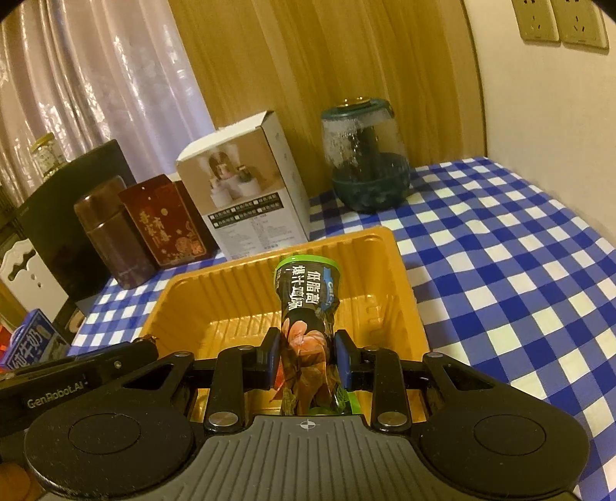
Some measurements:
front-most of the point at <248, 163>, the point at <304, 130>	the point at <248, 163>
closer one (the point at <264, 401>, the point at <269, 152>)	the point at <264, 401>
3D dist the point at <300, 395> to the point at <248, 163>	30.6 cm
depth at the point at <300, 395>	11.7 cm
